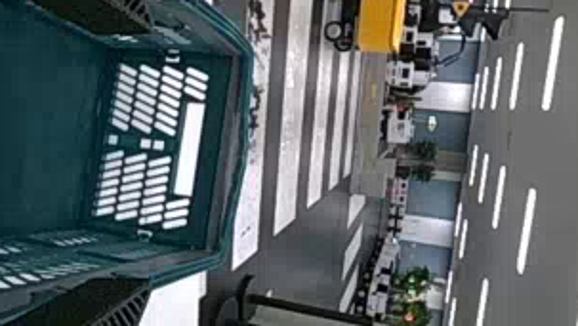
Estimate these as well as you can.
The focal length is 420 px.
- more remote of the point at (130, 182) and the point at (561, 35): The point at (561, 35)
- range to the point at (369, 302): 8.98 metres
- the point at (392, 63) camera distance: 8.71 metres
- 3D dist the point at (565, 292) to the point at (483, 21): 3.64 metres
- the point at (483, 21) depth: 5.61 metres
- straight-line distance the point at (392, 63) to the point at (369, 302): 5.19 metres
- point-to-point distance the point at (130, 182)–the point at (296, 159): 3.28 metres
